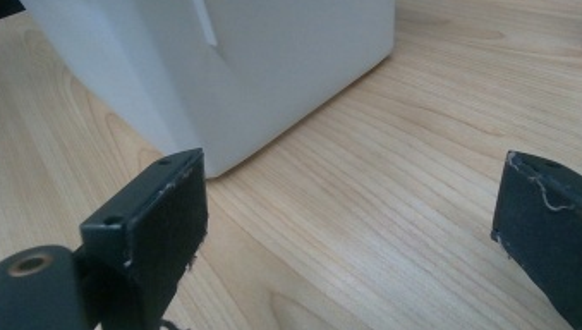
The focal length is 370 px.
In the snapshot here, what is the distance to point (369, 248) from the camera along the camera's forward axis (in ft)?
0.477

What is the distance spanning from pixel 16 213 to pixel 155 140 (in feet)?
0.266

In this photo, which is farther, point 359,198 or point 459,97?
point 459,97

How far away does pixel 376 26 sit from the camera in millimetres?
215

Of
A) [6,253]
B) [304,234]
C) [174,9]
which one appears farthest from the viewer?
[6,253]

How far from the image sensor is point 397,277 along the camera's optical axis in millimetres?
134

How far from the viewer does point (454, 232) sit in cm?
14.3

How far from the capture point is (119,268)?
2.63 inches

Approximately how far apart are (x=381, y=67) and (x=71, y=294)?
22.0 centimetres

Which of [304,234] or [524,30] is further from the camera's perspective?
[524,30]

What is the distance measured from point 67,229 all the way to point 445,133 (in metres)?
0.190

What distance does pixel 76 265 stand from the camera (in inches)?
2.55

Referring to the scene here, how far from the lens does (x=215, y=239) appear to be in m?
0.163

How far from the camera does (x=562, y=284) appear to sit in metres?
0.072

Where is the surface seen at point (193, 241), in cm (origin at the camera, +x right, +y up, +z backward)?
(-2.3, -1.8, -9.2)

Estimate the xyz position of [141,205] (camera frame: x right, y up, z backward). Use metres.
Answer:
(-0.028, -0.007, -0.071)

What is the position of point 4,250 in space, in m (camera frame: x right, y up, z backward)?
(-0.132, -0.039, -0.180)

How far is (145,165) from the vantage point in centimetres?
20.7

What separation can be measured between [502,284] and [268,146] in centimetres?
12.5

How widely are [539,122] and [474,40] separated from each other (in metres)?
0.091

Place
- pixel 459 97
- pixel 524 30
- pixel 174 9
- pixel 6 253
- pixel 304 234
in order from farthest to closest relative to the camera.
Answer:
1. pixel 524 30
2. pixel 459 97
3. pixel 6 253
4. pixel 304 234
5. pixel 174 9

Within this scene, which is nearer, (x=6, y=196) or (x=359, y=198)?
(x=359, y=198)

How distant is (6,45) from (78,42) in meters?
0.286
